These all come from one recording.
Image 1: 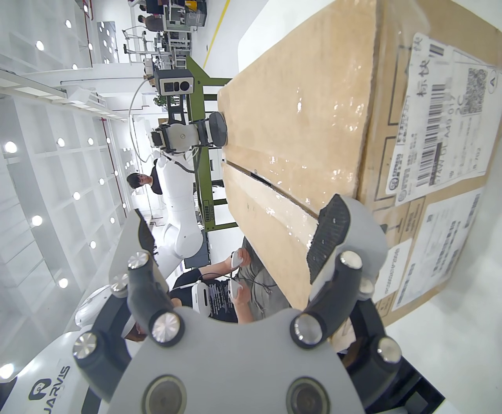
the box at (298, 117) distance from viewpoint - 12.6 cm.
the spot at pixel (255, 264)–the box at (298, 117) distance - 79.4 cm.
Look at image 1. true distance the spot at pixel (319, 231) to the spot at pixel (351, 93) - 6.7 cm.
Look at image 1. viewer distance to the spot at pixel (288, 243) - 18.4 cm.
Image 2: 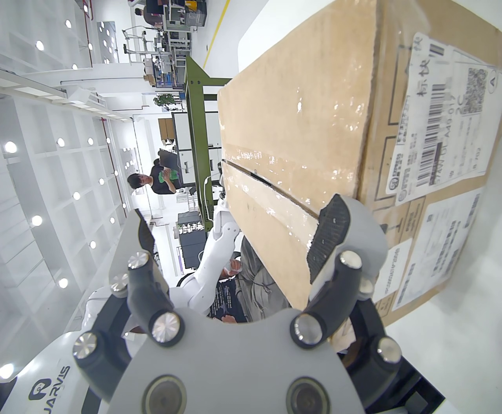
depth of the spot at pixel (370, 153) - 8.4 cm.
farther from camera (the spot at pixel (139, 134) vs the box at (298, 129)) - The spot at pixel (139, 134).
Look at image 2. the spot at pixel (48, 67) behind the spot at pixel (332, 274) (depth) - 375.5 cm.
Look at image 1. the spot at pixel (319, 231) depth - 9.1 cm.
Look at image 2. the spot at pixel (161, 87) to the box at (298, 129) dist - 611.6 cm.
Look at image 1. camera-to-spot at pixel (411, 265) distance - 13.1 cm.
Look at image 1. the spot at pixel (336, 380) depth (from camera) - 4.5 cm.
